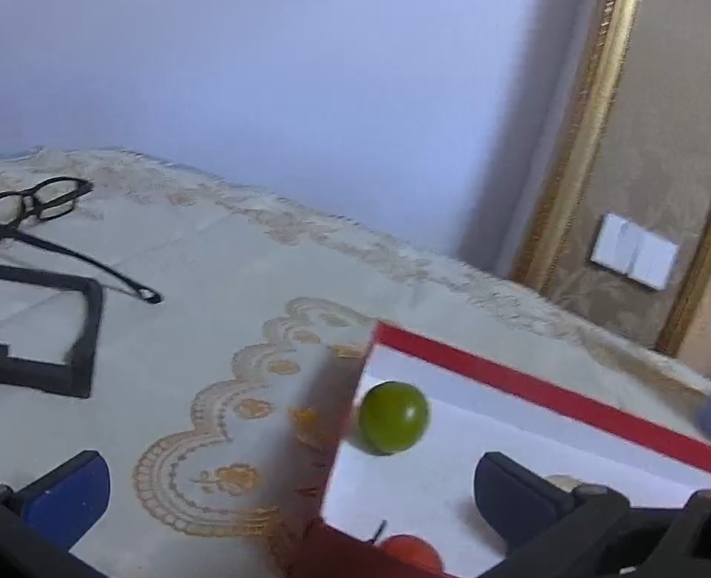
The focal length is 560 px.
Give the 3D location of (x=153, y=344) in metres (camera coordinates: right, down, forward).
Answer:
(-0.110, 0.030, 0.289)

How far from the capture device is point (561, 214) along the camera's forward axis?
90.0 cm

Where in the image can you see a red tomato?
[411,550]

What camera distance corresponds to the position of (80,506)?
10.7 cm

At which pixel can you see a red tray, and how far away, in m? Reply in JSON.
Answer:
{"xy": [554, 401], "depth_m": 0.328}

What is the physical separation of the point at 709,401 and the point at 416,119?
67.7 centimetres

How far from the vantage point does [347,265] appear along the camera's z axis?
54.0cm

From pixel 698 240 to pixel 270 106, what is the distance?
84.3 centimetres

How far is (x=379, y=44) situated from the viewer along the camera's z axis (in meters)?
0.916

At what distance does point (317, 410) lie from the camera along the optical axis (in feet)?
0.910

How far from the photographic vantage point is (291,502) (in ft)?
0.679

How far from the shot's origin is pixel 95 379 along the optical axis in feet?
0.788

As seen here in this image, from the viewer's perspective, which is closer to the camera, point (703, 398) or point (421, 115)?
point (703, 398)

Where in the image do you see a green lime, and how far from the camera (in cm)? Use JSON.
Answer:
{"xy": [393, 417], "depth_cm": 25.3}

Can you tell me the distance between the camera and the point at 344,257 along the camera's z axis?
0.564 meters

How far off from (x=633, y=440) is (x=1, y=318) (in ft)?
1.282

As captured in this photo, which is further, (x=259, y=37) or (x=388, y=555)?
(x=259, y=37)

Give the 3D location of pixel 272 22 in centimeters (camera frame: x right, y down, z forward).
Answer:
(-13.6, -47.6, 90.2)

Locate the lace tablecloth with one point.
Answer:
[190, 312]

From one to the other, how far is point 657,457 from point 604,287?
681mm

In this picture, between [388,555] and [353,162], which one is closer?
[388,555]
